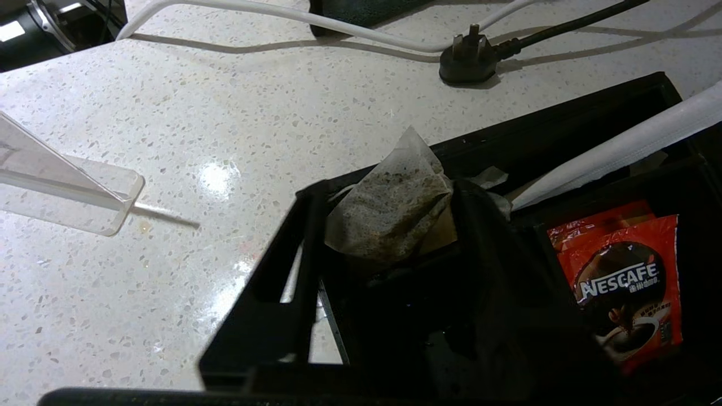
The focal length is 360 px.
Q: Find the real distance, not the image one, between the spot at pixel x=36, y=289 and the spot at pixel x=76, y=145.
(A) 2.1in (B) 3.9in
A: (B) 3.9in
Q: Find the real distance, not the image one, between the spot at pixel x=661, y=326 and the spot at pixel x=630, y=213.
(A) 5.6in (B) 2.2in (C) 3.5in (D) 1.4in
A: (B) 2.2in
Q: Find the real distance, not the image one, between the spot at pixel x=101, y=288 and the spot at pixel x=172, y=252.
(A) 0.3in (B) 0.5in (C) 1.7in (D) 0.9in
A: (C) 1.7in
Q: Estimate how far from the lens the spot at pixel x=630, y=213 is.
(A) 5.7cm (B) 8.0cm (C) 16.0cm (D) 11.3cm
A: (C) 16.0cm
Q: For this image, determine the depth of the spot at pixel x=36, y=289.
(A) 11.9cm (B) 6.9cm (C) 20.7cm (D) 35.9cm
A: (C) 20.7cm
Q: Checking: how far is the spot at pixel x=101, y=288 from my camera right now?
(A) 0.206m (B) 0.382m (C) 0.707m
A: (A) 0.206m
